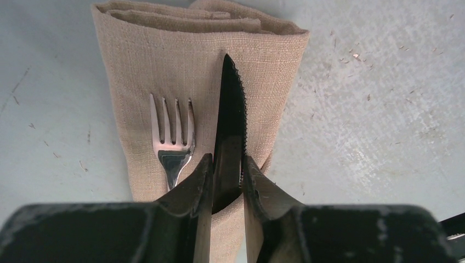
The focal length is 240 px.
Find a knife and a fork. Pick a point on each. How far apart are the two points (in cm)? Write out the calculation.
Knife: at (231, 126), depth ~ 13.2 cm
Fork: at (173, 152), depth ~ 15.0 cm
Offset in the image plane ~ 4.0 cm
Depth offset = 15.0 - 13.2 = 1.8 cm
Straight-line distance = sqrt(offset in the image plane**2 + depth offset**2) = sqrt(4.0**2 + 1.8**2) = 4.4 cm
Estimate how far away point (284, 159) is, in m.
0.175
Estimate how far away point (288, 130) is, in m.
0.161
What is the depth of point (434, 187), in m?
0.189
